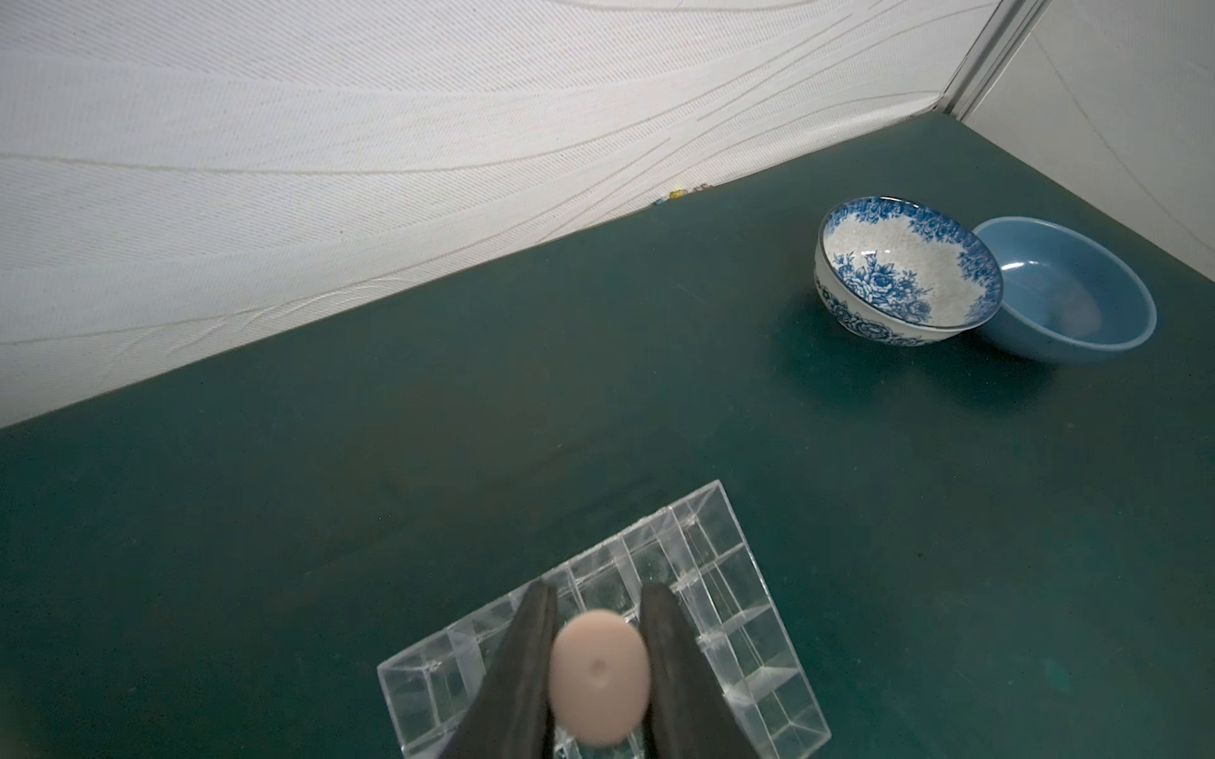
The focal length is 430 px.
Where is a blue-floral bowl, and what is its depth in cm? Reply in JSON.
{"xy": [907, 269], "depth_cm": 30.2}
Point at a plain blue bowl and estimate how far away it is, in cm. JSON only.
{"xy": [1067, 288], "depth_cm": 31.1}
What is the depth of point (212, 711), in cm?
19.4
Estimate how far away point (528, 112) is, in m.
0.292
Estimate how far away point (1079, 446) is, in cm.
27.4
